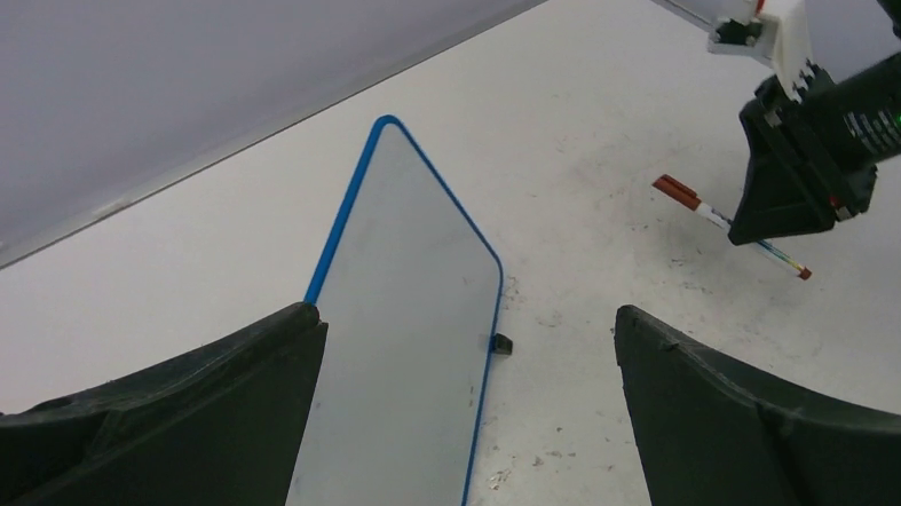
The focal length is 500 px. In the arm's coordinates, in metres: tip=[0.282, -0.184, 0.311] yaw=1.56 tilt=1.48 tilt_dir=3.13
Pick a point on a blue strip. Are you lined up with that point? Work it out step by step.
Blue strip: at (389, 120)
Where the gripper would land if lowered vertically: (470, 484)
Offset right in the picture ≈ -0.057 m
Offset up in the picture ≈ 0.189 m
Picture right, in the arm's axes = (cos(yaw), sin(yaw)) = (cos(1.56), sin(1.56)) = (0.011, 1.000)
Picture up, in the arm's axes = (-sin(yaw), cos(yaw)) = (-1.000, 0.011)
Move = offset right * picture right + offset up * picture up = -0.057 * (0.011, 1.000) + 0.189 * (-1.000, 0.011) = (-0.190, -0.055) m
Goal = tip + move = (0.282, -0.184) + (-0.190, -0.055) = (0.092, -0.239) m
Length of the move = sqrt((-0.190)^2 + (-0.055)^2) = 0.198 m
Lined up (within 0.02 m)? 0.198 >= 0.02, so no
